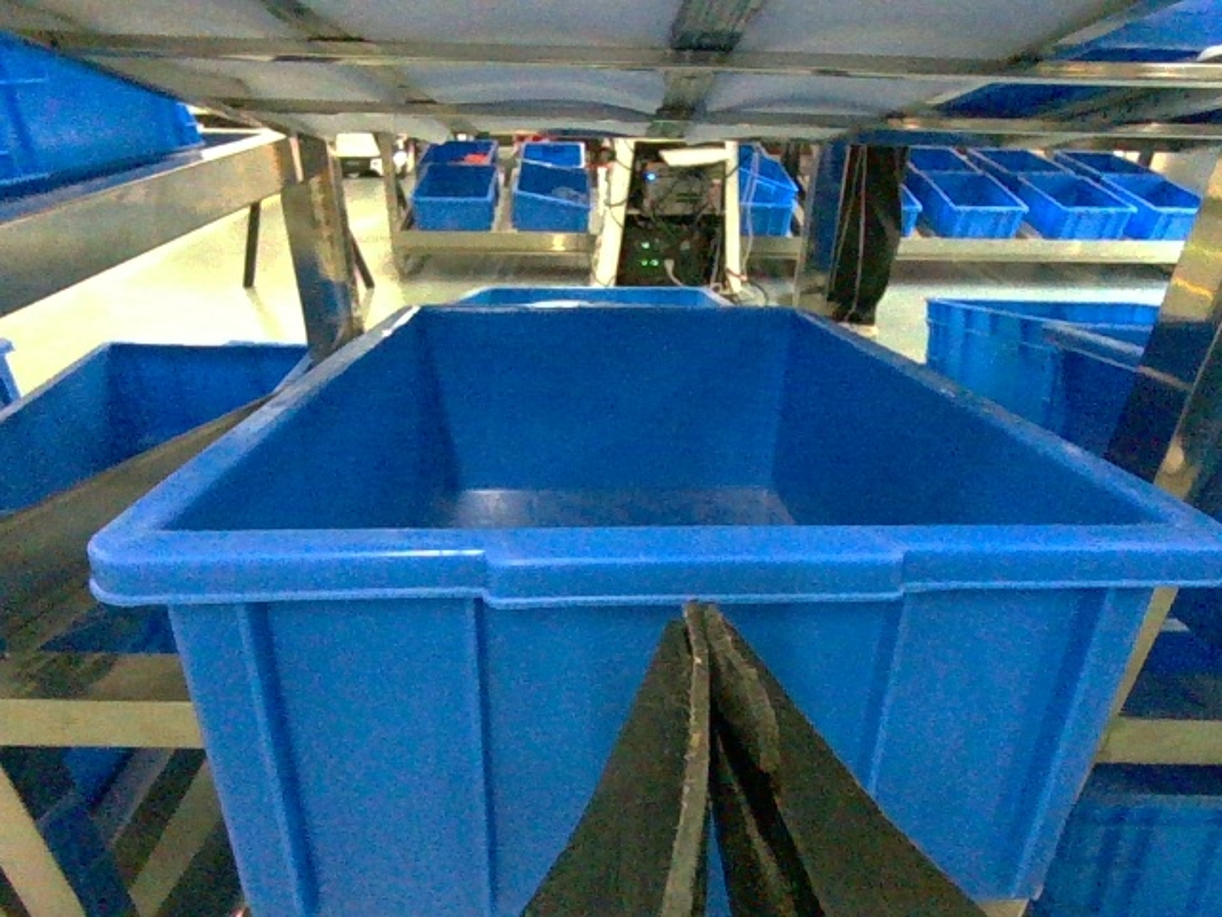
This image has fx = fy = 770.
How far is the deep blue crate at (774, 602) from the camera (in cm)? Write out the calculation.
Actual size ≈ 30.1 cm
Endpoints: (174, 619), (1149, 593)
Size in pixels = √((1149 - 174)² + (619 - 593)²) = 975 px
Depth = focal length × actual size / size in pixels = 770 × 30.1 / 975 = 23.8 cm
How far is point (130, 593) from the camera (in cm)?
21.0
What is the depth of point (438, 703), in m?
0.236
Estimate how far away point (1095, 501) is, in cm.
28.6
